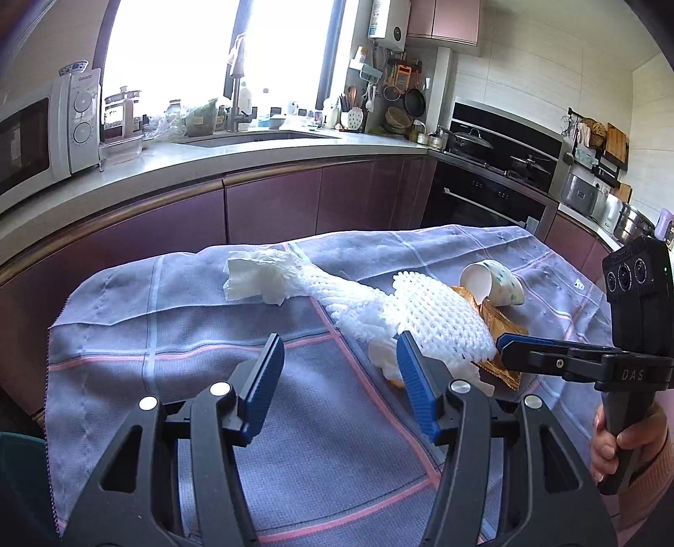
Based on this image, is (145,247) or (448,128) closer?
(145,247)

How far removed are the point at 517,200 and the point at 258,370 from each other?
5.549ft

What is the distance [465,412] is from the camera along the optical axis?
6.3cm

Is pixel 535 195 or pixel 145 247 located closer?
pixel 145 247

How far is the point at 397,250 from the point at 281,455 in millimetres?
295

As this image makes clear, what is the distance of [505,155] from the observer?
139.8 cm

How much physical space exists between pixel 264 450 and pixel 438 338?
0.461ft

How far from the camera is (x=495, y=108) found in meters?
1.405

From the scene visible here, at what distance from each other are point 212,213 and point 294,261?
37.3cm

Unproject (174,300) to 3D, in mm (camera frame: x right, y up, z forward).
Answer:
(-156, -27, 207)

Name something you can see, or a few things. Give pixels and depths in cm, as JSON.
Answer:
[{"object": "worktop", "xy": [127, 337], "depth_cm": 16.2}]

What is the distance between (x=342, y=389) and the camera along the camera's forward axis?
0.182 metres

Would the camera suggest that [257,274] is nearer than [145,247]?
Yes

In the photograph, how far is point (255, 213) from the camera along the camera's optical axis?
61.0cm

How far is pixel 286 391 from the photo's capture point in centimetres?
16.7

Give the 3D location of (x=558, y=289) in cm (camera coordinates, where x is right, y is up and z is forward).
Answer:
(42.0, -3.5, 36.5)

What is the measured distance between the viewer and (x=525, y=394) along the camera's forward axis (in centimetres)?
18.6

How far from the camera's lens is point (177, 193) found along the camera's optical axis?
413mm
